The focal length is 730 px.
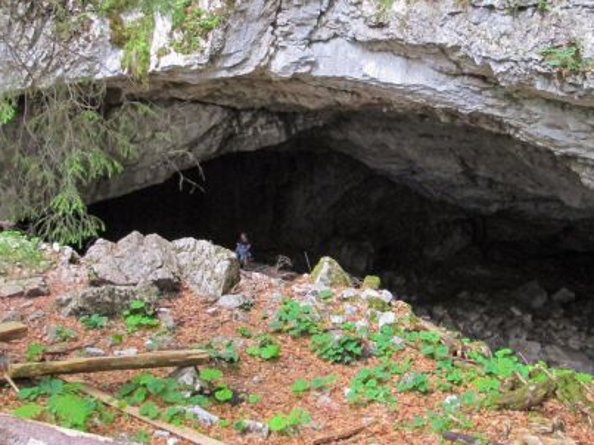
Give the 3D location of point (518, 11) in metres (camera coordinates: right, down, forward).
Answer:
(2.34, -2.24, 7.61)

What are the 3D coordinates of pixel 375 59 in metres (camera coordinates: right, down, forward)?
(0.94, -1.96, 8.71)

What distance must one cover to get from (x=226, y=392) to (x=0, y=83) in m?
2.62

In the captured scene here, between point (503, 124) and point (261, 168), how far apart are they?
21.0 ft

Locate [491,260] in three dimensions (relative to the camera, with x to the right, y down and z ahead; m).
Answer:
(4.22, 0.81, 15.77)

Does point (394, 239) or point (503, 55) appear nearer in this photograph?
point (503, 55)

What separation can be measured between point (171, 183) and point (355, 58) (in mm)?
5798

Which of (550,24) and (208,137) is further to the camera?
(208,137)

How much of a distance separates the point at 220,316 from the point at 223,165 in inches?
285

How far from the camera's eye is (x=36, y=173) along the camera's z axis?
4.53 m

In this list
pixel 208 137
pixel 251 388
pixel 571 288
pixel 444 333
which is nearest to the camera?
pixel 251 388

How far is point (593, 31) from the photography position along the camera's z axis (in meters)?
7.35

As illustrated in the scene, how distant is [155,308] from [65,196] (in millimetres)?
2778

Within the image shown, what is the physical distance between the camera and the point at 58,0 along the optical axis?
4405 millimetres

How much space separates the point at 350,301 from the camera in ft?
24.5

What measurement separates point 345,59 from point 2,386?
548 cm

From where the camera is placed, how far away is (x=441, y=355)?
6370 mm

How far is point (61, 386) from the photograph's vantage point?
507 centimetres

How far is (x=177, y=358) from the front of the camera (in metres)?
5.52

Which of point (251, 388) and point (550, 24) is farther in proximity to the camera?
point (550, 24)

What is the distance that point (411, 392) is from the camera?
573 cm

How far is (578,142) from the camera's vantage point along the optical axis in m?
8.62

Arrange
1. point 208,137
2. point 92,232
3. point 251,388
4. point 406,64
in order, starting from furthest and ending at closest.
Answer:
point 208,137 > point 406,64 > point 251,388 > point 92,232
